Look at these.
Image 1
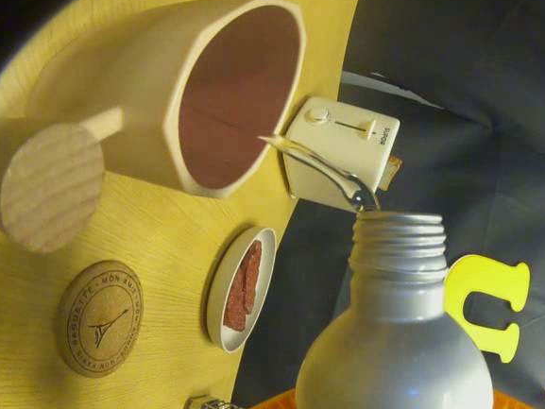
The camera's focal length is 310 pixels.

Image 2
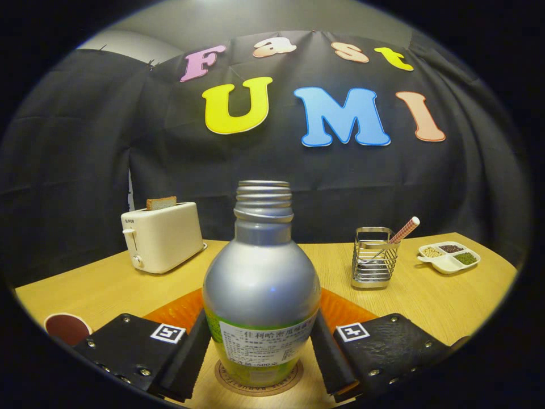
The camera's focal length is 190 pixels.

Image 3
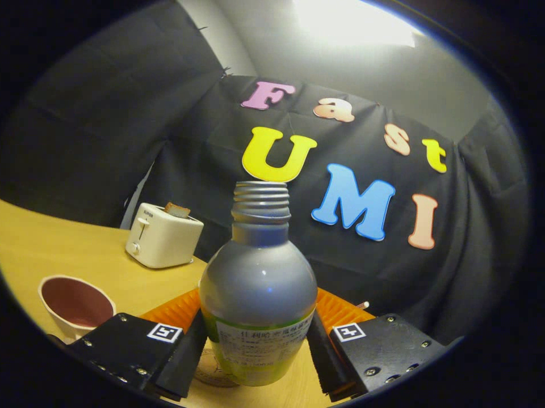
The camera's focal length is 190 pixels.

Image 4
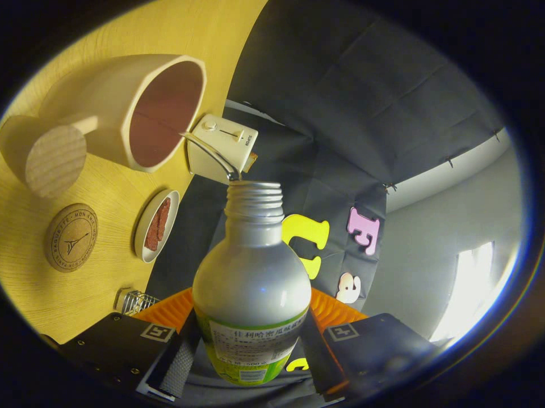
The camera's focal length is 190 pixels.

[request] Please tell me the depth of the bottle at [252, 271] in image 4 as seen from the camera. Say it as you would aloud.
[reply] Eight centimetres
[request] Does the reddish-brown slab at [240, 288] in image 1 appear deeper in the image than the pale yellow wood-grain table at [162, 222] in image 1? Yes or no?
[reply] Yes
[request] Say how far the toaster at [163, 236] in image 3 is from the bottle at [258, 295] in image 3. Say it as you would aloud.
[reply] Forty centimetres
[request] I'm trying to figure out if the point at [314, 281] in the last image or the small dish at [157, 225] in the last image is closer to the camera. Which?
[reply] The small dish at [157, 225] in the last image
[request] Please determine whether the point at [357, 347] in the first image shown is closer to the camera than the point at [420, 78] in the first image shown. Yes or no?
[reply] Yes
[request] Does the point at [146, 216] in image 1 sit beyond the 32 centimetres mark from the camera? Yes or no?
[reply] No
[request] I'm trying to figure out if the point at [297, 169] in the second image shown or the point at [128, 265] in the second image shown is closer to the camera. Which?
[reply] The point at [128, 265] in the second image shown
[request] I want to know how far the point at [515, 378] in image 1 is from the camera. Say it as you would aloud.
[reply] Fifty-four centimetres
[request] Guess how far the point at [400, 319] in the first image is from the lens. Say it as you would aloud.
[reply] Seven centimetres
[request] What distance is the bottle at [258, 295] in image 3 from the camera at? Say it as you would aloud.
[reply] Seven centimetres
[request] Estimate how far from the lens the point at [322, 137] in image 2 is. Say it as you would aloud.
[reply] Fifty-nine centimetres
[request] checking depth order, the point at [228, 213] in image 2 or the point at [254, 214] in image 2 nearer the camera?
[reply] The point at [254, 214] in image 2
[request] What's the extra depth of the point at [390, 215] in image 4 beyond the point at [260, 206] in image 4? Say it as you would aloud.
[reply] Two hundred thirty-one centimetres
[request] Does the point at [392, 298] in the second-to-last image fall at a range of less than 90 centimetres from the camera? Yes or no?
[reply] Yes
